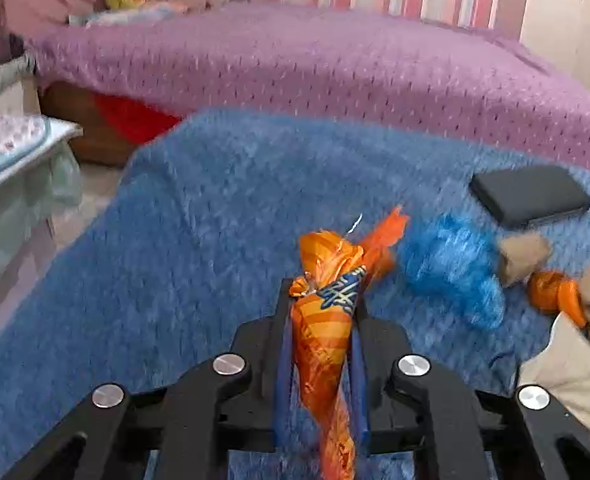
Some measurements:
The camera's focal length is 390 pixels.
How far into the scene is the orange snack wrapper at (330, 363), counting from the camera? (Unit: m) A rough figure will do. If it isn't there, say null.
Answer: ~0.10 meters.
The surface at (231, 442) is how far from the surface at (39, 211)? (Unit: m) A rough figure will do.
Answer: ~0.67 meters.
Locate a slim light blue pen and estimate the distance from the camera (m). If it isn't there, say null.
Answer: null
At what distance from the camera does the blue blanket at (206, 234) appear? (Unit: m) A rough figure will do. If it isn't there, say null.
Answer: ~0.30 meters.
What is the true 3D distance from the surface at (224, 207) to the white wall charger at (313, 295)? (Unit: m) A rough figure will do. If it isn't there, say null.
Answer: null
